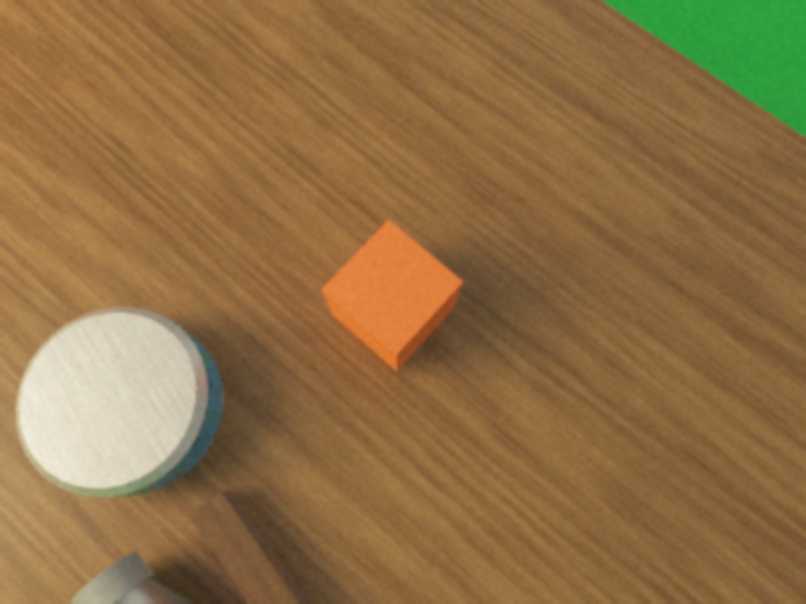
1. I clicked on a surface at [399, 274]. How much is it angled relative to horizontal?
0°
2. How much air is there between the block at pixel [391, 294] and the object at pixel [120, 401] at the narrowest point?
6.2 centimetres
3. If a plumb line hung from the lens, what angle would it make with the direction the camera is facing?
15°
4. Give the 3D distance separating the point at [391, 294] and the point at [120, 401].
12.8 centimetres
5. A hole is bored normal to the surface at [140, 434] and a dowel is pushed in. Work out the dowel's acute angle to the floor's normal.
0°
